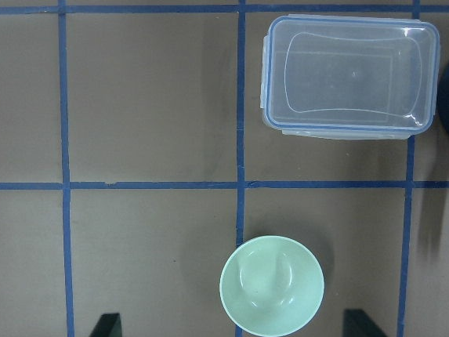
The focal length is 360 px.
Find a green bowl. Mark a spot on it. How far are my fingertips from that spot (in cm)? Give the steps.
Where the fingertips would meet: at (229, 319), depth ≈ 16.0 cm
Green bowl: at (272, 285), depth ≈ 52.4 cm
Ahead = object depth - fingertip depth = 52.4 - 16.0 = 36.4 cm
Right of the fingertips ≈ 8.8 cm
Down from the fingertips ≈ 8.2 cm
Straight-line distance = sqrt(ahead^2 + right^2 + down^2) = sqrt(36.4^2 + 8.8^2 + 8.2^2) = 38.3 cm
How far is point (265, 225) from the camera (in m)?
0.521
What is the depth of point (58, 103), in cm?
50.5
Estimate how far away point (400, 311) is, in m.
0.532
